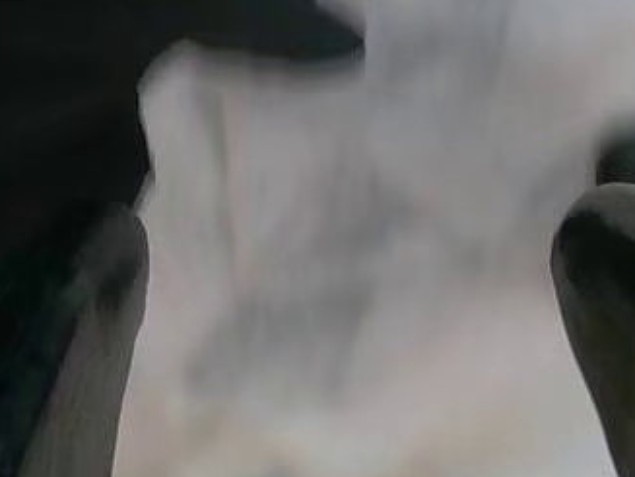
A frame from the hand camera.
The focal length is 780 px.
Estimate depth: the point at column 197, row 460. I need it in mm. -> ~778 mm
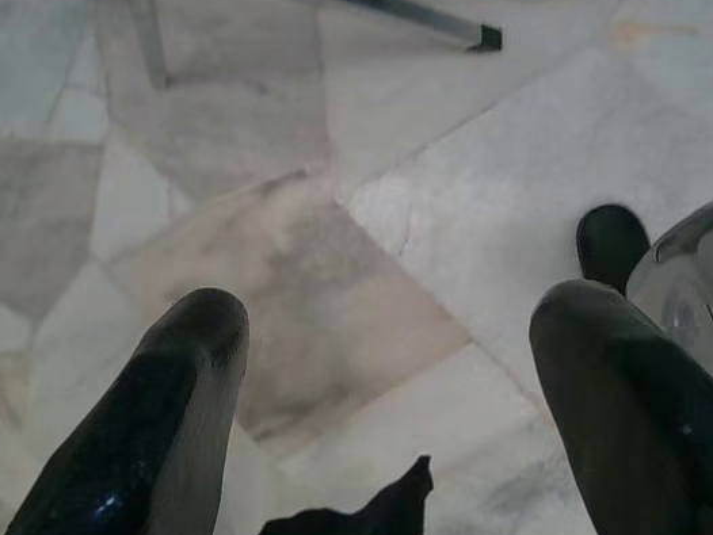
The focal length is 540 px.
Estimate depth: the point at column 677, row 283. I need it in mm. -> ~278 mm
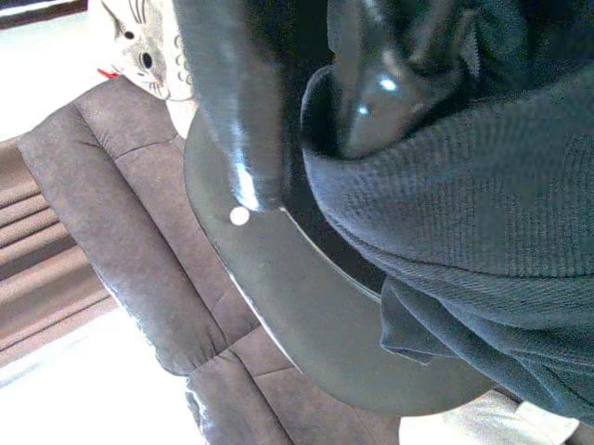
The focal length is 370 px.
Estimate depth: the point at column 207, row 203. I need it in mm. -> ~408 mm
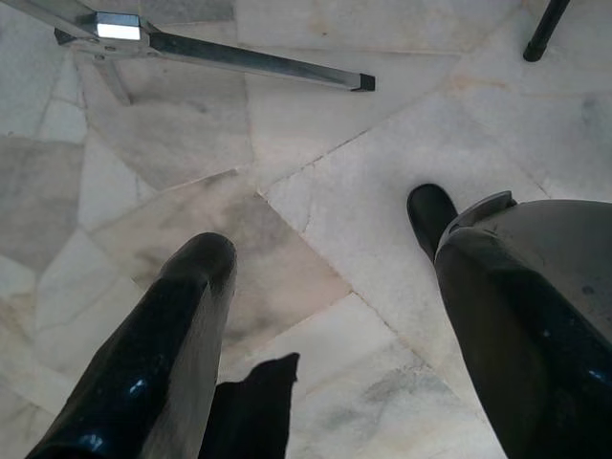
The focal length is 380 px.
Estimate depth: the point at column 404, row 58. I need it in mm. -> ~577 mm
